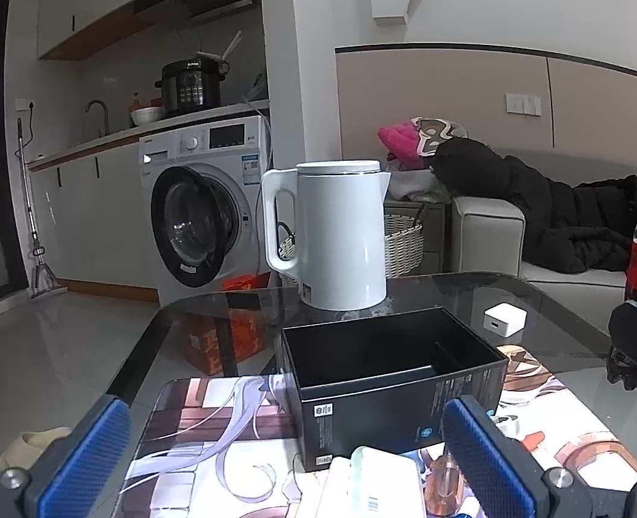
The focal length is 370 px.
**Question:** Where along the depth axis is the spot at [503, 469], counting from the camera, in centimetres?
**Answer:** 6.8 centimeters.

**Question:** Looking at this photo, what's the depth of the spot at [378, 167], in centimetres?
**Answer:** 55.8 centimeters.

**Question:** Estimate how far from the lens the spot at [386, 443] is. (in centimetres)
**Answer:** 26.5 centimeters.

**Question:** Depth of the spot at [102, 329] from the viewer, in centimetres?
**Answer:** 151.6 centimeters.

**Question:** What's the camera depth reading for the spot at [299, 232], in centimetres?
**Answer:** 58.7 centimeters.

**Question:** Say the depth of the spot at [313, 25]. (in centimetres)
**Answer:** 132.5 centimeters.

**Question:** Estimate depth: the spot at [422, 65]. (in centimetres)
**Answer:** 154.4 centimeters.

